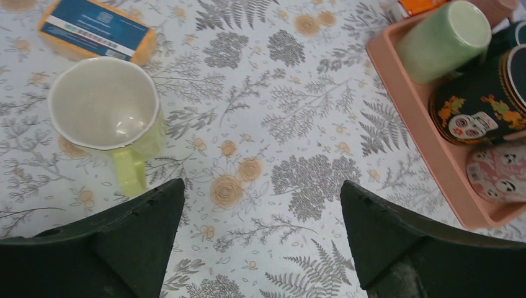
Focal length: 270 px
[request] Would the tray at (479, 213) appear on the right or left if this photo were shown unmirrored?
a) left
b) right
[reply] b) right
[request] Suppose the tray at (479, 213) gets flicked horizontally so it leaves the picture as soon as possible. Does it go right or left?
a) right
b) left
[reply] a) right
